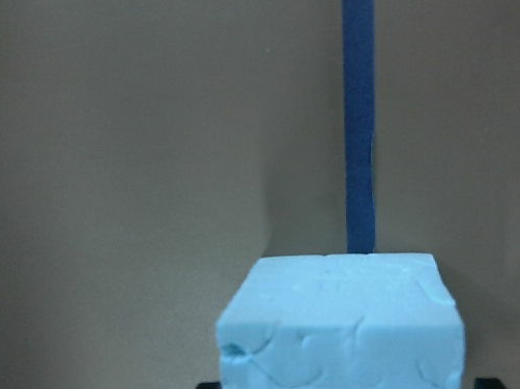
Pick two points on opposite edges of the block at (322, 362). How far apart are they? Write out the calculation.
Actual span ≈ 5.8 cm
Endpoints: (221, 362), (463, 362)
Span in pixels = 463 − 221 = 242 px
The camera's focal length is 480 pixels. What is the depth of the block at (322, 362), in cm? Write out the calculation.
Distance from the camera = focal length × actual span / span in pixels = 480 × 5.8 / 242 = 11.5 cm
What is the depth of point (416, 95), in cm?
15.9
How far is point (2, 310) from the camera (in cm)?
19.3
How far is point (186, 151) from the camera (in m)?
0.172
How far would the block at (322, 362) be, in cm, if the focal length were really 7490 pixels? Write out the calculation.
Distance from the camera = focal length × actual span / span in pixels = 7490 × 5.8 / 242 = 179.5 cm
